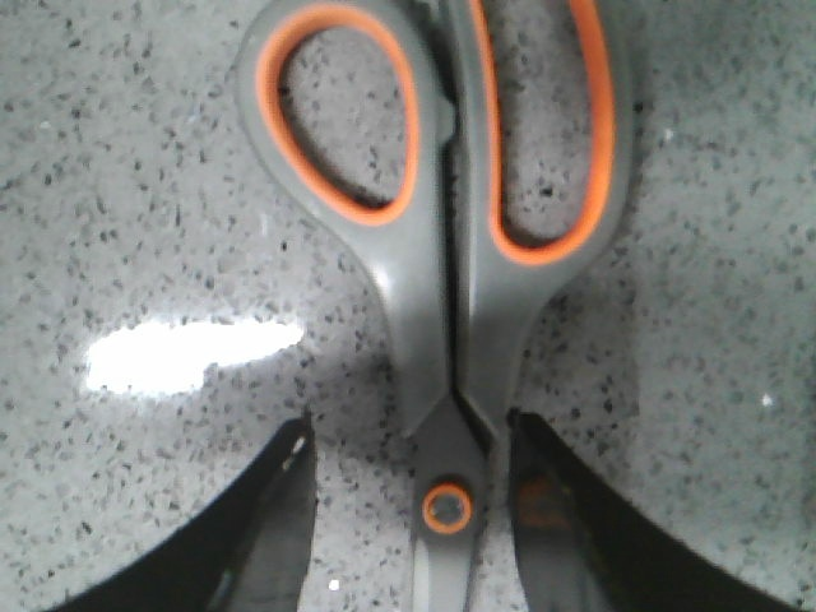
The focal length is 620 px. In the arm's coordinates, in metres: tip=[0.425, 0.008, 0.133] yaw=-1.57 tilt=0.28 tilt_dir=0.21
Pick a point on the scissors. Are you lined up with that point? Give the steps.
Scissors: at (457, 341)
Going straight down, the gripper lands at: (420, 430)
Offset right in the picture: about 0.008 m
Offset up in the picture: about 0.020 m
Picture right, in the arm's axes = (cos(yaw), sin(yaw)) = (cos(-1.57), sin(-1.57)) = (0.001, -1.000)
Picture up, in the arm's axes = (-sin(yaw), cos(yaw)) = (1.000, 0.001)
Move = offset right * picture right + offset up * picture up = 0.008 * (0.001, -1.000) + 0.020 * (1.000, 0.001) = (0.020, -0.008) m
New position = tip + move = (0.425, 0.008) + (0.020, -0.008) = (0.445, 0.000) m
Distance to move = sqrt(0.020^2 + (-0.008)^2) = 0.022 m
Lined up (within 0.02 m)? 0.022 >= 0.02, so no
